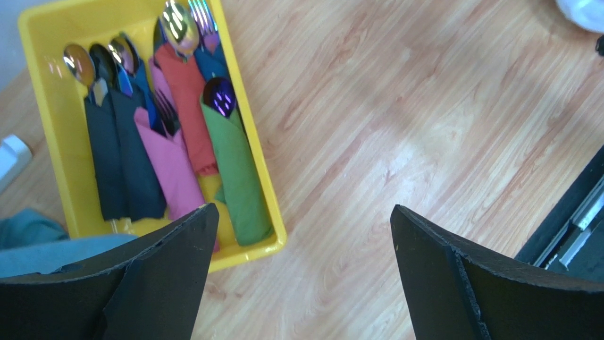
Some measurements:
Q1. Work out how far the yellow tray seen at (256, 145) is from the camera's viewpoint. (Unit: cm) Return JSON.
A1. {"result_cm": 36.4}

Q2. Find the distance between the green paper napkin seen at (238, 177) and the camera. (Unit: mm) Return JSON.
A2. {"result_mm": 381}

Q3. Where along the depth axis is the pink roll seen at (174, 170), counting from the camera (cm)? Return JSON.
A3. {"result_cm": 38.6}

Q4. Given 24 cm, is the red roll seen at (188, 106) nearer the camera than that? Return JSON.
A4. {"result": false}

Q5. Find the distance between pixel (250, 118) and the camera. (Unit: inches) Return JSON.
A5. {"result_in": 14.4}

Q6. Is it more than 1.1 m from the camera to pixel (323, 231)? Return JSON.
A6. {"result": false}

